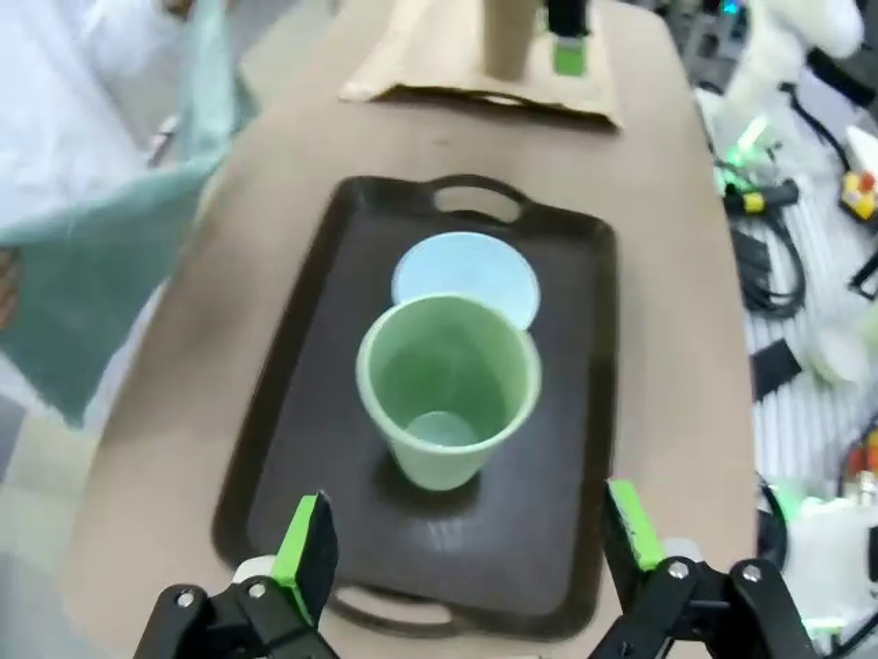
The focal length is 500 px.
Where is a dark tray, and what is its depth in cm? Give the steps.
Pixel: (563, 455)
Endpoints: (271, 346), (611, 441)
Apparent span = √((611 − 271)² + (441 − 346)²) = 353 px
True span ≈ 28.7 cm
Depth = focal length × true span / apparent span = 500 × 28.7 / 353 = 40.7 cm
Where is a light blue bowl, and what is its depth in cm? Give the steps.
Pixel: (467, 275)
Endpoints: (400, 261), (539, 289)
Apparent span = √((539 − 400)² + (289 − 261)²) = 142 px
True span ≈ 11.5 cm
Depth = focal length × true span / apparent span = 500 × 11.5 / 142 = 40.5 cm
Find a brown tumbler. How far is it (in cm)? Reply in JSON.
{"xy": [511, 33], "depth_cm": 54.1}
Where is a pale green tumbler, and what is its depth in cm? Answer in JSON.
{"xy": [446, 391], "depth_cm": 36.4}
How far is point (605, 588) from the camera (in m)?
0.338
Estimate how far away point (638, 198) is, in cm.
53.7
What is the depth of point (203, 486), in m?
0.365
